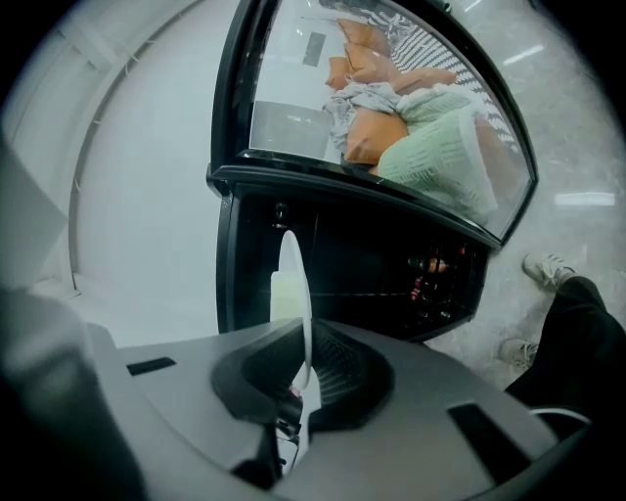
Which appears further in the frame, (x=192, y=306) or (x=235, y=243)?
(x=192, y=306)

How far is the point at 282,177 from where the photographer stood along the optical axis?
0.187m

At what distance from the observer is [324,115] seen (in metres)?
0.159

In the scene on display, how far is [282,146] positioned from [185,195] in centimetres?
73.3

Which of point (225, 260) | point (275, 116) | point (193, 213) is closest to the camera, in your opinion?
point (275, 116)

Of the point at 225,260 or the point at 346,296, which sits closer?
the point at 225,260

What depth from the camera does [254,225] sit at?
10.69 inches

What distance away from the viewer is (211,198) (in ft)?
1.998

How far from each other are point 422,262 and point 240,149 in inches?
26.91

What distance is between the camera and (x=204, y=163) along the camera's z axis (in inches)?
22.71

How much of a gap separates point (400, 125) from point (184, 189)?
1059 millimetres

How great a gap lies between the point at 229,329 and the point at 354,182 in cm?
34.8

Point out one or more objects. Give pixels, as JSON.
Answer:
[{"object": "plate", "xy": [290, 295]}]

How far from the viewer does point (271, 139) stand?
163mm

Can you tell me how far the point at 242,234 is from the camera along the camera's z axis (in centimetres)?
24.3

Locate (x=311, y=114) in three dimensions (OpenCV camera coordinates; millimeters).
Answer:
(-2, -177, 156)

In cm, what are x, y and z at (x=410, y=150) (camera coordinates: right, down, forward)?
(31.1, -31.6, 37.0)

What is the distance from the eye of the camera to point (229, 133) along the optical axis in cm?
13.8
